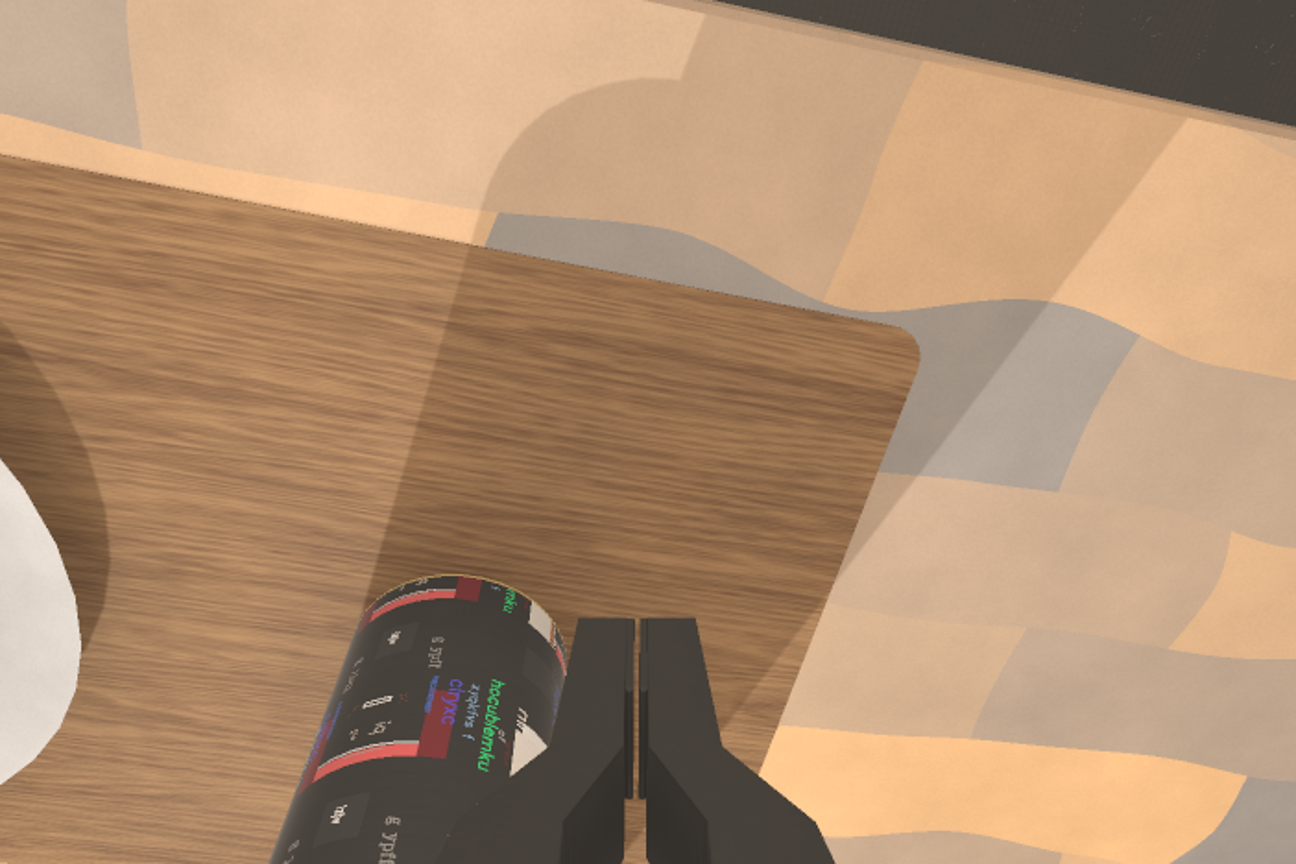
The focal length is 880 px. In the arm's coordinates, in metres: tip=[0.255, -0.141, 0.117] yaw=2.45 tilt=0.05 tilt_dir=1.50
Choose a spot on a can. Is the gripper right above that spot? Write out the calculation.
Can: at (420, 730)
Where the gripper would land: (626, 372)
Error right in the image ~ -0.050 m
Error up in the image ~ -0.063 m
Image right, in the arm's axes = (cos(yaw), sin(yaw)) = (cos(2.45), sin(2.45)) = (-0.770, 0.638)
Image up, in the arm's axes = (-sin(yaw), cos(yaw)) = (-0.638, -0.770)
Move = error right * image right + error up * image up = -0.050 * (-0.770, 0.638) + (-0.063) * (-0.638, -0.770) = (0.079, 0.017) m
Target = tip + move = (0.255, -0.141) + (0.079, 0.017) = (0.334, -0.124) m
Length of the move = sqrt(0.079**2 + 0.017**2) = 0.081 m
Lined up (within 0.02 m)? 0.081 >= 0.02, so no
